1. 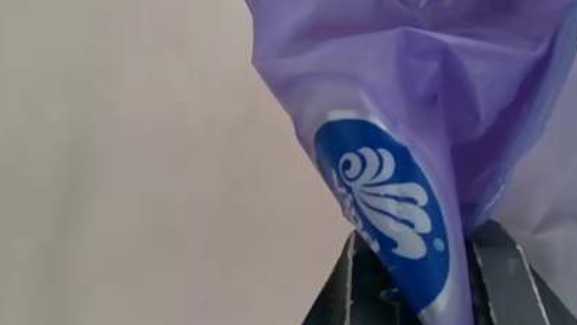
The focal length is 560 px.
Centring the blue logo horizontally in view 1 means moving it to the left.
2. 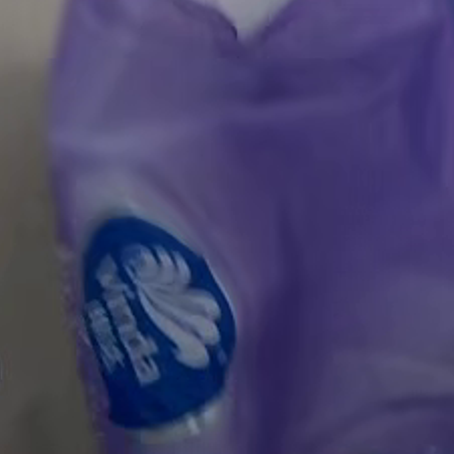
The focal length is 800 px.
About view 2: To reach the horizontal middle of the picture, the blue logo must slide right.
